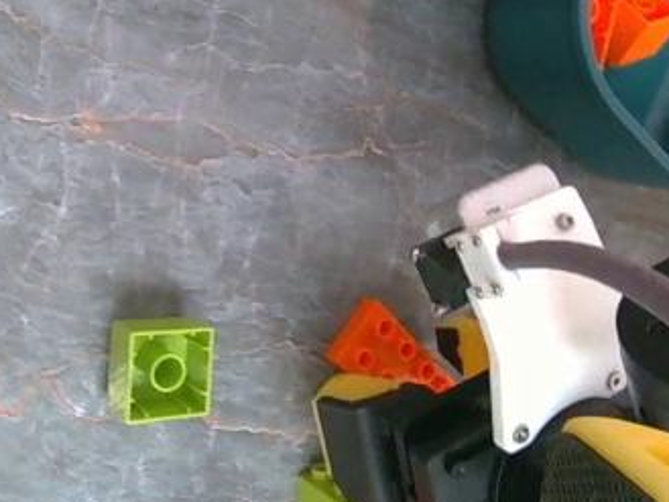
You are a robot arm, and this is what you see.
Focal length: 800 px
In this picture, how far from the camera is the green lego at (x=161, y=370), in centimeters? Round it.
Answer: About 28 cm from the camera.
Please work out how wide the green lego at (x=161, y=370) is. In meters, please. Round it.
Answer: 0.04 m
